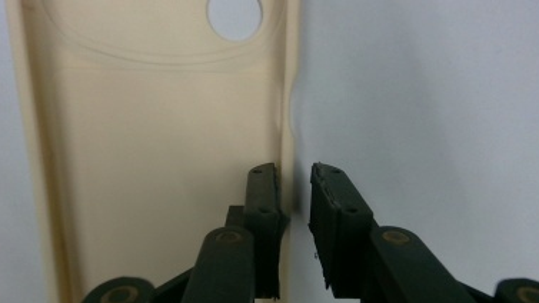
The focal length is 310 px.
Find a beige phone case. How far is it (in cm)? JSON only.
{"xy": [155, 97], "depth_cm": 8.6}
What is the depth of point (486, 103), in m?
0.118
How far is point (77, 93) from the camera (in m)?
0.083
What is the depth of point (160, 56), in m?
0.084
